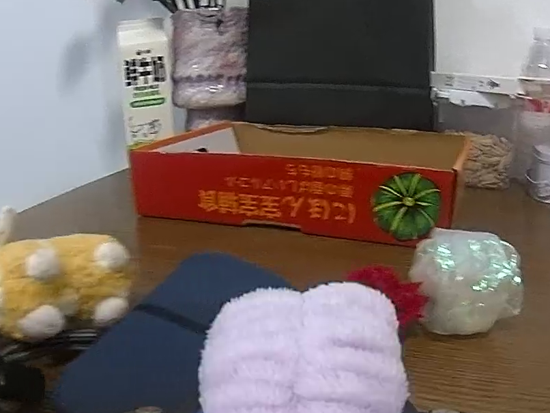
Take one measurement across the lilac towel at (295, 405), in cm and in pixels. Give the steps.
Real span ≈ 4.5 cm
Edge pixels: (201, 401), (400, 410)
Span in the image = √((400 − 201)² + (410 − 401)²) = 199 px
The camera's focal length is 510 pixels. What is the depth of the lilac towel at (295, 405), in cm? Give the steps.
Distance from the camera = focal length × real span / span in the image = 510 × 4.5 / 199 = 11.5 cm
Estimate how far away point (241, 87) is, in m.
0.683
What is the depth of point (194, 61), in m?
0.663
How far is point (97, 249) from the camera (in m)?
0.277
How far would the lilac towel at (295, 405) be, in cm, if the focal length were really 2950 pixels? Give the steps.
Distance from the camera = focal length × real span / span in the image = 2950 × 4.5 / 199 = 66.7 cm
